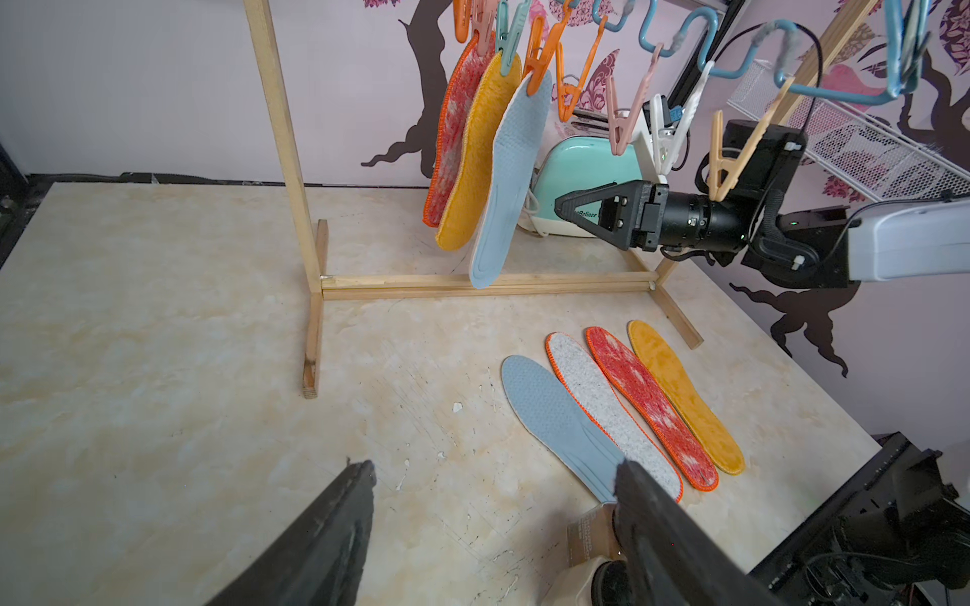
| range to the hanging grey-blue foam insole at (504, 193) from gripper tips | 31 centimetres |
